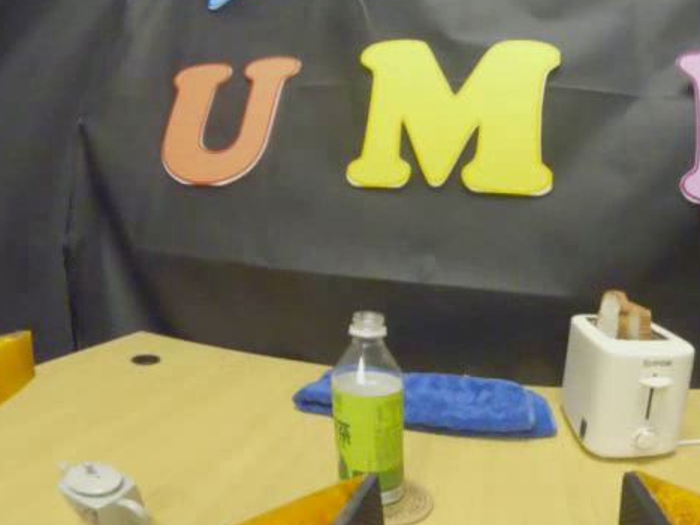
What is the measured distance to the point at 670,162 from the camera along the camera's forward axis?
1.971ft

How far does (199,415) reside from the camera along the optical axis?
2.070 feet

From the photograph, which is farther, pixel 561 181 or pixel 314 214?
pixel 314 214

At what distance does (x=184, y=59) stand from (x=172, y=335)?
2.433 ft

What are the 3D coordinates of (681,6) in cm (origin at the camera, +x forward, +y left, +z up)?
(58.7, -53.7, 54.3)

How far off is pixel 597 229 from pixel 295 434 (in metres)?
0.559

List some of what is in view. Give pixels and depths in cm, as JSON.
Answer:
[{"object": "bottle", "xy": [368, 412], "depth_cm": 37.7}]

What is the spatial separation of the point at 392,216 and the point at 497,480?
0.520 m

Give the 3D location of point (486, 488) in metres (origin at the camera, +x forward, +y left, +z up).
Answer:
(0.433, -0.125, -0.268)

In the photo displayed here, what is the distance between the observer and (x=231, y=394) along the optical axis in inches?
28.31

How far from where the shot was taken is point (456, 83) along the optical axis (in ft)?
2.564

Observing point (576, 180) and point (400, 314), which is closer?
point (576, 180)

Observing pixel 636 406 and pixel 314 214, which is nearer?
pixel 636 406

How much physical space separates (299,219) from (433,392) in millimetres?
431

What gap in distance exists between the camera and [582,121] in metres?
0.681

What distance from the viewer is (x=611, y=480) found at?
0.412 metres

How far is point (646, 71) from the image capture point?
0.626 meters

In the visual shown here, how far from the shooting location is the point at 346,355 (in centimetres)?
40.0
